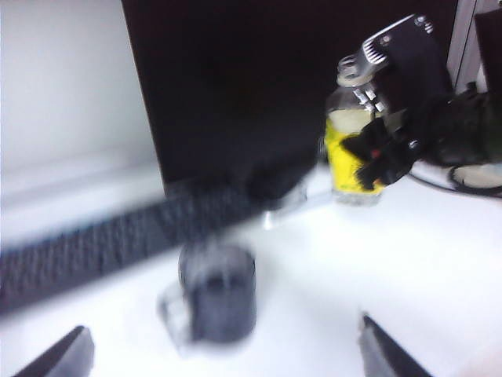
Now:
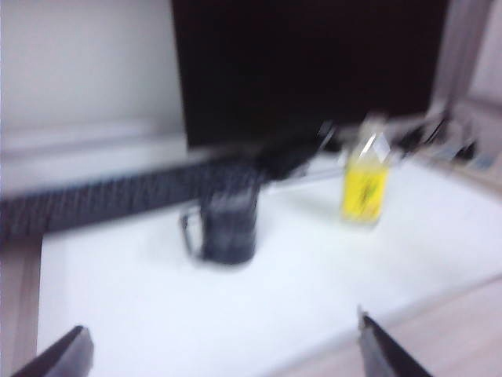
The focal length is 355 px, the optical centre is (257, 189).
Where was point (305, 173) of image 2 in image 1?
[305, 198]
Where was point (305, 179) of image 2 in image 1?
[306, 205]
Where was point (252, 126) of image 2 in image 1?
[238, 151]
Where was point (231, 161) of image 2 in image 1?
[218, 188]
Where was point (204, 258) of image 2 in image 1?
[195, 340]
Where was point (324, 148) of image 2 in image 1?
[321, 160]
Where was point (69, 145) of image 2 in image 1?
[20, 195]
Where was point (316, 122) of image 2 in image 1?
[312, 137]
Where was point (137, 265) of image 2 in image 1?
[112, 355]
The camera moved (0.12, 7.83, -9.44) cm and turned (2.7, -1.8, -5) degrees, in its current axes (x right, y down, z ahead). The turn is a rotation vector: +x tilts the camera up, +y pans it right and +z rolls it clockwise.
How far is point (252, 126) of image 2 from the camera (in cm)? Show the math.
Match in image 1: (238, 151)
Lens distortion: small
Corrected for the turn = (238, 151) rotated by (-2.7, 1.8, 5) degrees = (252, 167)
Disparity in y = 167 - 126 = 41 px
Pixels from centre = 167 - 189 = -22 px
Depth = (focal length * move down - pixels from centre * move ahead) / disparity = (355 * 7.83 - (-22) * (-9.44)) / 41 = (2779.65 - 207.68) / 41 = 2571.97 / 41 = 62.7 cm
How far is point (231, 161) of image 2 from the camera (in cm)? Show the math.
Match in image 1: (218, 188)
Lens distortion: small
Corrected for the turn = (218, 188) rotated by (-2.7, 1.8, 5) degrees = (229, 202)
Disparity in y = 202 - 161 = 41 px
Pixels from centre = 202 - 189 = 13 px
Depth = (focal length * move down - pixels from centre * move ahead) / disparity = (355 * 7.83 - 13 * (-9.44)) / 41 = (2779.65 - (-122.72)) / 41 = 2902.37 / 41 = 70.8 cm
